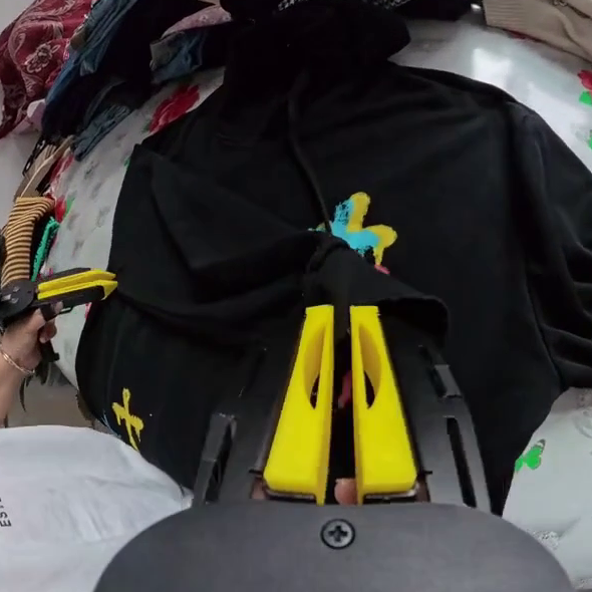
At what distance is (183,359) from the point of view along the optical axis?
0.317 meters

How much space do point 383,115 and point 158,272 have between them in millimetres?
338

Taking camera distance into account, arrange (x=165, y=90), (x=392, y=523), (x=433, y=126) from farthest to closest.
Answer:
(x=165, y=90), (x=433, y=126), (x=392, y=523)

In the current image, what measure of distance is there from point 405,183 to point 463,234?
75mm

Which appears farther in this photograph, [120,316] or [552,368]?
[120,316]

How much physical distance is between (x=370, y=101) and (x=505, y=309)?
0.270 metres

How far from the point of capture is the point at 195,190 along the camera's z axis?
353mm

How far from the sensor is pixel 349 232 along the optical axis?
0.261 m

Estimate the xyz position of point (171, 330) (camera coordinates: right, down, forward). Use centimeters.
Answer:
(-15.6, 4.1, 33.2)

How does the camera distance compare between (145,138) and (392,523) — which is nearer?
(392,523)

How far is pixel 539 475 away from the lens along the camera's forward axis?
0.154 meters

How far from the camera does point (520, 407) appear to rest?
0.520ft

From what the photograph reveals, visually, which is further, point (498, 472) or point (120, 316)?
point (120, 316)

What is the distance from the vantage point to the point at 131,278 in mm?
379

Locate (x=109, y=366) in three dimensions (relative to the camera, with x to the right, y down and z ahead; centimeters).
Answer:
(-28.8, 10.2, 37.6)

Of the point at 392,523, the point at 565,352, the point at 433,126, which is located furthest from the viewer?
the point at 433,126

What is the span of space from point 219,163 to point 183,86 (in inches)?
14.24

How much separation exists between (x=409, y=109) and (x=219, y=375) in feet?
1.188

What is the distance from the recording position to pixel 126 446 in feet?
1.130

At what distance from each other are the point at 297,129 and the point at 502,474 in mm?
402

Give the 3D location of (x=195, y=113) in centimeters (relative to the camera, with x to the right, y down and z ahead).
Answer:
(-17.9, -31.0, 41.6)

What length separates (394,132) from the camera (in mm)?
264

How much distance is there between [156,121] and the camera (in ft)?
1.712
